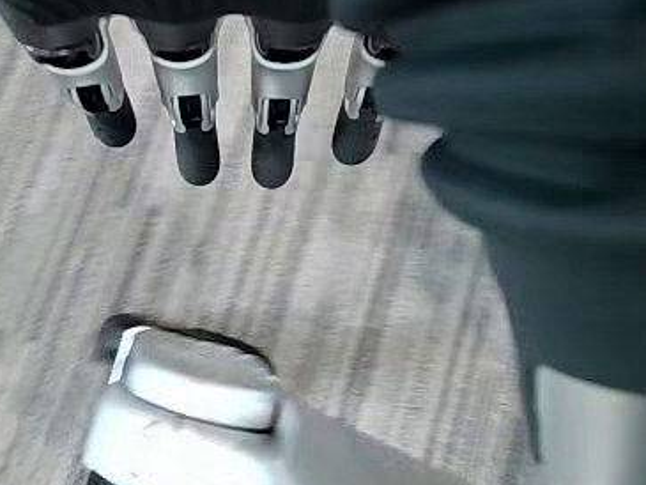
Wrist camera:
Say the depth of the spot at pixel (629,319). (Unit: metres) approx. 0.067 metres
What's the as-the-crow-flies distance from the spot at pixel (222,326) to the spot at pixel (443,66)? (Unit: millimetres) approx. 508 millimetres
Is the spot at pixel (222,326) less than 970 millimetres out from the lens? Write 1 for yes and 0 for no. 1
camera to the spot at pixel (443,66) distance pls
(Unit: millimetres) approx. 65 millimetres
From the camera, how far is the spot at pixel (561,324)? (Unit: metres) approx. 0.073 metres
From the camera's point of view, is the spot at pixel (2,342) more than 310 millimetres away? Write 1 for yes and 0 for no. 1
